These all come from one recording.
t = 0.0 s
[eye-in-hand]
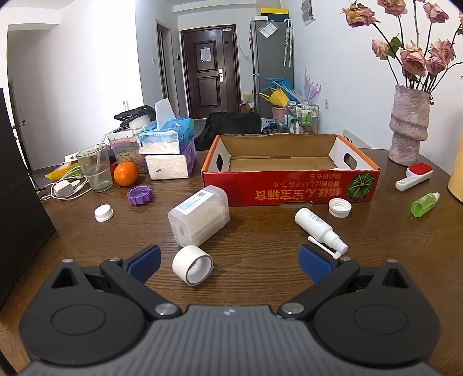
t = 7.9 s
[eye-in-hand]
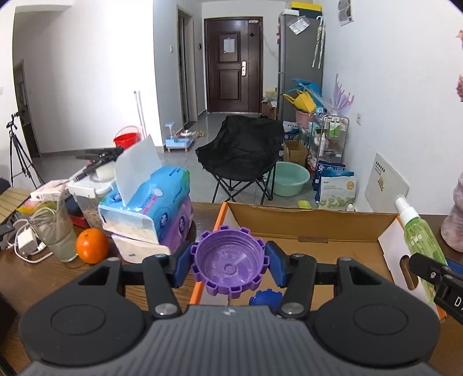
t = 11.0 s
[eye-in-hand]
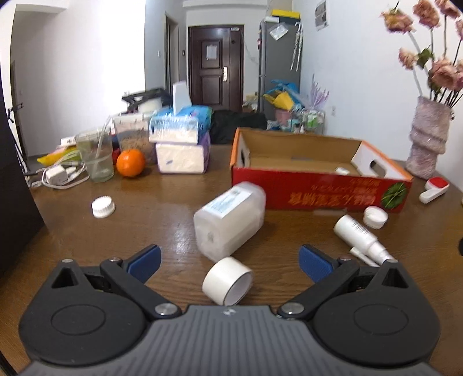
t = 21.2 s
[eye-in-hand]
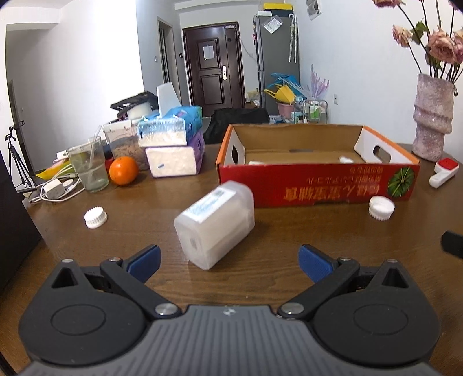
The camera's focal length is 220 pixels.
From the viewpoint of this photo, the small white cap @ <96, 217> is 0.30 metres away.
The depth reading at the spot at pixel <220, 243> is 0.22 metres.
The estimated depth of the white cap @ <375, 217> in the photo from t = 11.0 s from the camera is 0.29 metres.
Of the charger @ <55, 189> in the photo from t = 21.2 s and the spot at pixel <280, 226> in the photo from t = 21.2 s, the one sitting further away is the charger @ <55, 189> in the photo from t = 21.2 s.
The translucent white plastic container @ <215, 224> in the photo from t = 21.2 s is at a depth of 0.21 metres.
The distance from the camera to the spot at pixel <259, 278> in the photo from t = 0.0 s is 0.26 metres.
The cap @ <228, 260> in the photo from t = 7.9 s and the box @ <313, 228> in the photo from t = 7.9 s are 0.27 metres apart.
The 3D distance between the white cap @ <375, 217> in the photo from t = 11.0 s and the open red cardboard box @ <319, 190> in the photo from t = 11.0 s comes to 0.11 metres.
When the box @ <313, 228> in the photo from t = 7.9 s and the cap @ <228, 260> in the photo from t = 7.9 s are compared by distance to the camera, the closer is the cap.
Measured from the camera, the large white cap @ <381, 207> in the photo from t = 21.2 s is 0.26 metres away.
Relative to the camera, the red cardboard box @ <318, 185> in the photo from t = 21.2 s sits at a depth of 0.29 metres.
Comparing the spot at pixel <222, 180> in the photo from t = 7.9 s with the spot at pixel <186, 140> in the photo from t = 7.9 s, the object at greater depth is the spot at pixel <186, 140> in the photo from t = 7.9 s.
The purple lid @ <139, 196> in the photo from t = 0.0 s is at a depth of 0.43 metres.
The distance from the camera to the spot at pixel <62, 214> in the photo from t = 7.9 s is 0.31 metres.
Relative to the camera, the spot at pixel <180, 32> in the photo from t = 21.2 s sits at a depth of 3.61 metres.
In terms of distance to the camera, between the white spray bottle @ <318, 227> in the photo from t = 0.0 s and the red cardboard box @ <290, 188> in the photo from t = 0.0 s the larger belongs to the red cardboard box.
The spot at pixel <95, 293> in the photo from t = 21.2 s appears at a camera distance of 0.06 metres.
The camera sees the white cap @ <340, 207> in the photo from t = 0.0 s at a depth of 0.34 metres.
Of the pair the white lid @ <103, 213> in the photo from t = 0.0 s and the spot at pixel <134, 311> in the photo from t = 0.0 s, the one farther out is the white lid @ <103, 213> in the photo from t = 0.0 s.
